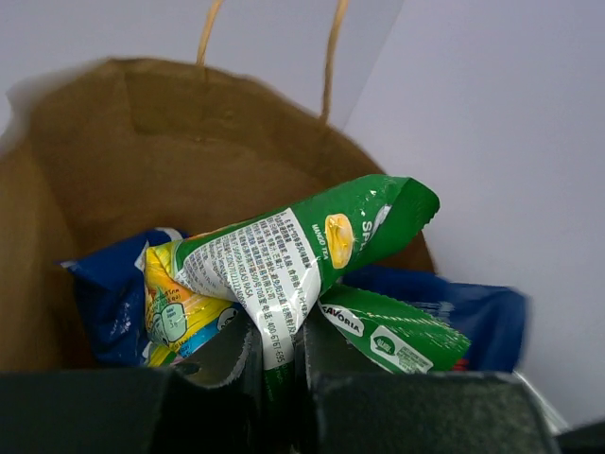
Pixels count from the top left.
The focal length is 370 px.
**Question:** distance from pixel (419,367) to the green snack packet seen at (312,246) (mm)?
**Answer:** Around 55 millimetres.

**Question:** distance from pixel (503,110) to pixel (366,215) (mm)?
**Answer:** Around 445 millimetres.

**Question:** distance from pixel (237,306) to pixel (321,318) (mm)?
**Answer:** Around 31 millimetres.

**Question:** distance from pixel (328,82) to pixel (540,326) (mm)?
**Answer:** Around 477 millimetres.

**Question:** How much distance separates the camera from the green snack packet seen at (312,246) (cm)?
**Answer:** Around 11.2 centimetres.

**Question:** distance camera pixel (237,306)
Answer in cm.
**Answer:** Around 12.1 centimetres.

